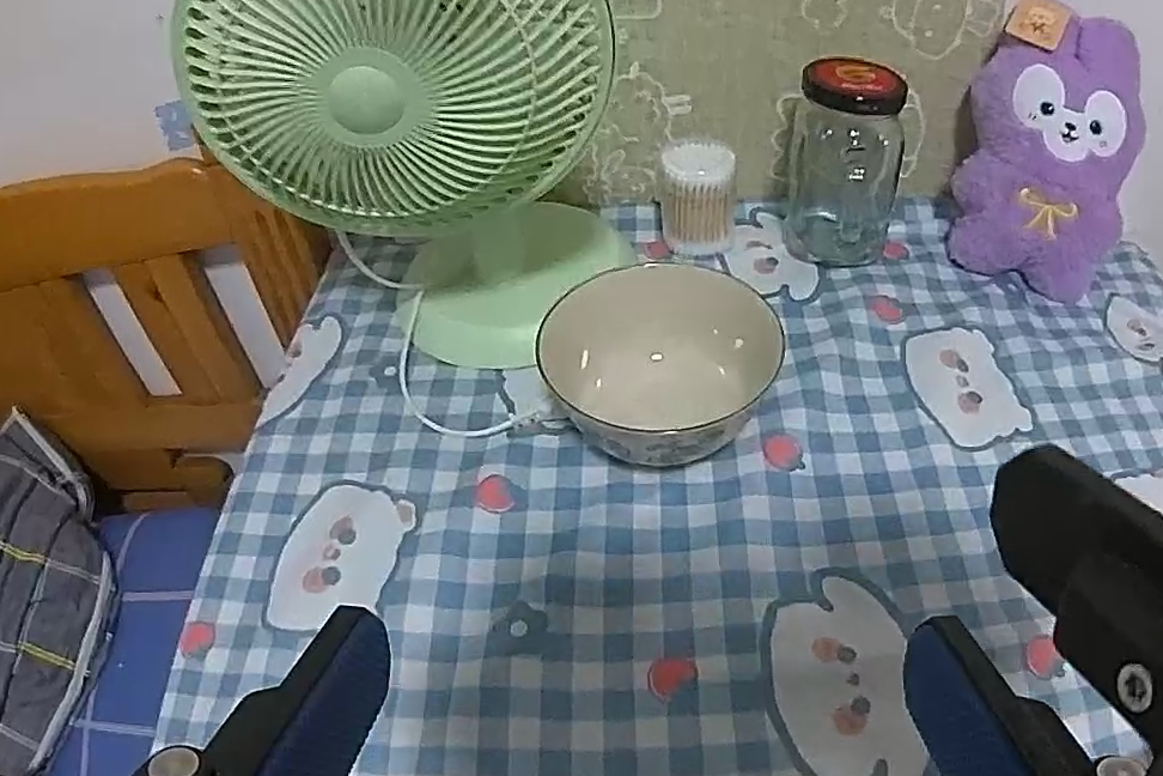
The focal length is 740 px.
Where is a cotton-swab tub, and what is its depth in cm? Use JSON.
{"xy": [698, 196], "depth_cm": 49.5}
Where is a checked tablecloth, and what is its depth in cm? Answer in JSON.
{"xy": [612, 574], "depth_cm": 36.4}
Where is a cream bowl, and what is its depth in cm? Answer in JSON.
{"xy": [662, 364], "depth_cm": 41.9}
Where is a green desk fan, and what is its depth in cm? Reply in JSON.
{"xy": [396, 83], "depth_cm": 27.7}
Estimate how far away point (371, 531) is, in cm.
38.0
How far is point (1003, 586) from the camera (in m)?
0.345
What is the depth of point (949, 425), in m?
0.417
